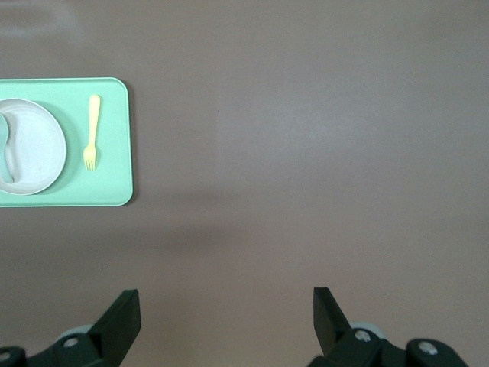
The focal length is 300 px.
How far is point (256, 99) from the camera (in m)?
0.61
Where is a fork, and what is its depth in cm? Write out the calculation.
Location: (94, 105)
Edges: (88, 170), (94, 95)
Apparent size = sqrt((94 - 88)^2 + (170 - 95)^2) = 75 px
True size: about 15.5 cm
Distance = focal length * true size / apparent size = 300 * 15.5 / 75 = 62.0 cm
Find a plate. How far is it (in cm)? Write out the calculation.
Location: (36, 144)
Edges: (33, 102), (33, 193)
Apparent size = 193 - 102 = 91 px
True size: about 19.0 cm
Distance = focal length * true size / apparent size = 300 * 19.0 / 91 = 62.6 cm
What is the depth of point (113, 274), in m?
0.65
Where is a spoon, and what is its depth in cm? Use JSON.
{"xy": [4, 128], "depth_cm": 59.3}
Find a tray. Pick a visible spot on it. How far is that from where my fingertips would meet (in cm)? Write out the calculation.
Where the fingertips would meet: at (226, 292), depth: about 16.4 cm
Tray: at (105, 186), depth: about 62.7 cm
Ahead = object depth - fingertip depth = 62.7 - 16.4 = 46.3 cm
Right of the fingertips: about -28.9 cm
Down from the fingertips: about -5.5 cm
Distance = sqrt(ahead^2 + right^2 + down^2) = sqrt(46.3^2 + (-28.9)^2 + (-5.5)^2) = 54.9 cm
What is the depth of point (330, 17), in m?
0.59
